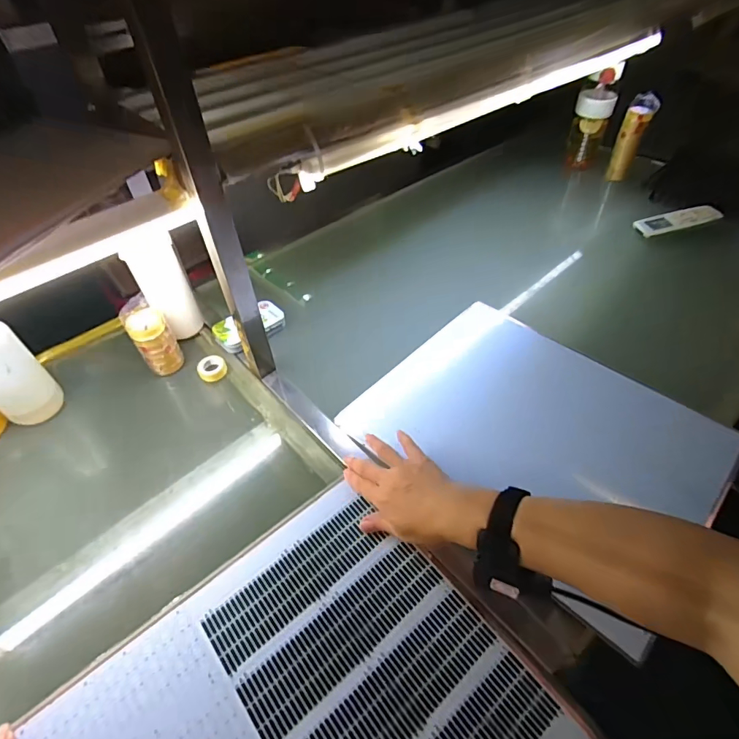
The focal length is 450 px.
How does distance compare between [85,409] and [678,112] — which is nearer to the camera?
[85,409]

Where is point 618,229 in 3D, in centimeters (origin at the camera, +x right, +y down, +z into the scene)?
(58.7, -32.9, 106.4)

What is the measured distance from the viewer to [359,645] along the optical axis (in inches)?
17.25

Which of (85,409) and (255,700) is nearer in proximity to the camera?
(255,700)

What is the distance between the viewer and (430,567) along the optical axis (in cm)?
48.1

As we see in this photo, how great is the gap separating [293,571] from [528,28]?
36.46 inches

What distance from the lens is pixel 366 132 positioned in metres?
0.54

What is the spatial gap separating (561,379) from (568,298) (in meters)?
0.59

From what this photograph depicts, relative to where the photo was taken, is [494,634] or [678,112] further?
[678,112]

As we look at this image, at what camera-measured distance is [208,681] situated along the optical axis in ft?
1.38

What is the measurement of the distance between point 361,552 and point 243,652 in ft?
0.48

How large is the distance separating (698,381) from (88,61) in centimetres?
127.3

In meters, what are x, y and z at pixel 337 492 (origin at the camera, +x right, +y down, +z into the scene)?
(-0.038, 0.147, 0.540)

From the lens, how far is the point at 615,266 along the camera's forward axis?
116.4 centimetres

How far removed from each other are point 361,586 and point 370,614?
2.8cm

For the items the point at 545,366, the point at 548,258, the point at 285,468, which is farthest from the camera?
the point at 548,258

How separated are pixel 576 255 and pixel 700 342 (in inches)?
14.10

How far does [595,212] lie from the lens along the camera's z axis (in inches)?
42.15

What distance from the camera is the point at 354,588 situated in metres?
0.47

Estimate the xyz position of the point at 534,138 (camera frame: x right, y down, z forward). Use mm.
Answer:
(374, -523, 1021)

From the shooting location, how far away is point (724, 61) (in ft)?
4.47

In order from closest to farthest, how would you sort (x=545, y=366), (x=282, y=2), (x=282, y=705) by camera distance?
(x=282, y=705), (x=545, y=366), (x=282, y=2)

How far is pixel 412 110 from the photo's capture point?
22.79 inches
